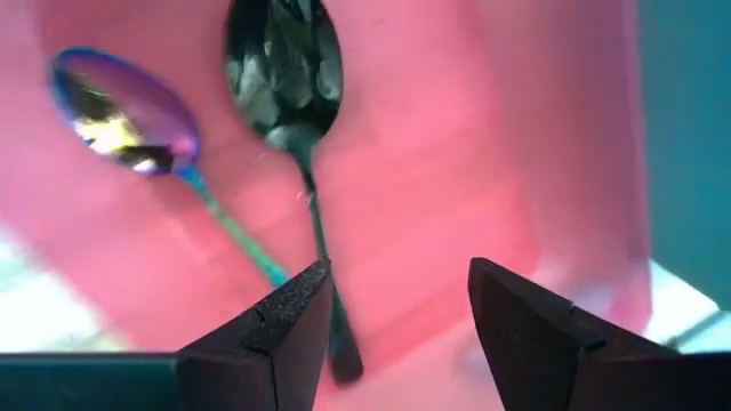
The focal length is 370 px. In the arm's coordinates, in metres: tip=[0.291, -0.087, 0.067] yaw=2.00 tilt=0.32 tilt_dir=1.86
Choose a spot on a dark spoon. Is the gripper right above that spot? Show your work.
Dark spoon: pixel (291, 104)
Spot straight below the gripper: (340, 191)
Offset right in the image ≈ -0.022 m
Offset up in the image ≈ 0.043 m
Image right, in the arm's axes = (cos(yaw), sin(yaw)) = (cos(2.00), sin(2.00)) = (-0.416, 0.909)
Image up, in the arm's axes = (-sin(yaw), cos(yaw)) = (-0.909, -0.416)
Move = offset right * image right + offset up * image up = -0.022 * (-0.416, 0.909) + 0.043 * (-0.909, -0.416) = (-0.030, -0.038) m
New position = tip + move = (0.291, -0.087) + (-0.030, -0.038) = (0.261, -0.125) m
Length of the move = sqrt((-0.030)^2 + (-0.038)^2) = 0.048 m
Lined up (within 0.02 m)? 0.048 >= 0.02, so no
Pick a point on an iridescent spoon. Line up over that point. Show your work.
Iridescent spoon: pixel (120, 109)
Spot straight below the gripper: (340, 191)
Offset right in the image ≈ -0.077 m
Offset up in the image ≈ 0.045 m
Image right, in the arm's axes = (cos(yaw), sin(yaw)) = (cos(2.00), sin(2.00)) = (-0.416, 0.909)
Image up, in the arm's axes = (-sin(yaw), cos(yaw)) = (-0.909, -0.416)
Move = offset right * image right + offset up * image up = -0.077 * (-0.416, 0.909) + 0.045 * (-0.909, -0.416) = (-0.009, -0.089) m
New position = tip + move = (0.291, -0.087) + (-0.009, -0.089) = (0.282, -0.176) m
Length of the move = sqrt((-0.009)^2 + (-0.089)^2) = 0.089 m
Lined up before moving (within 0.02 m)? 0.089 >= 0.02, so no
